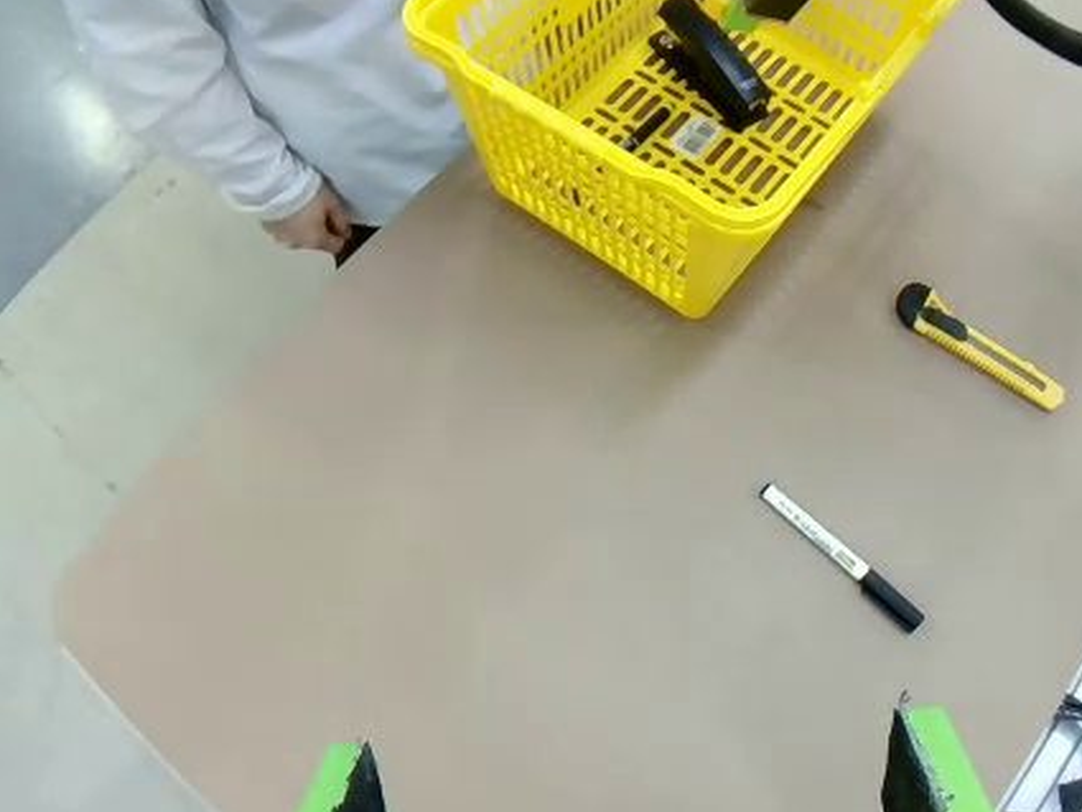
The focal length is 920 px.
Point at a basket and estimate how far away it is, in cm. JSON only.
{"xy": [535, 24], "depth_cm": 58.9}
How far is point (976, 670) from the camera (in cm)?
56.4
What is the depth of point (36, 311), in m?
1.641
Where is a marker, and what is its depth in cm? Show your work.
Pixel: (818, 535)
Opposite edges: (767, 487), (917, 626)
Apparent size = sqrt((917 - 767)^2 + (626 - 487)^2) = 205 px
True size: about 13.6 cm
Depth = focal length * true size / apparent size = 920 * 13.6 / 205 = 61.0 cm
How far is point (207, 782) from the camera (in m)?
0.546
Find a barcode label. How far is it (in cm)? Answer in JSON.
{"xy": [701, 133], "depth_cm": 68.4}
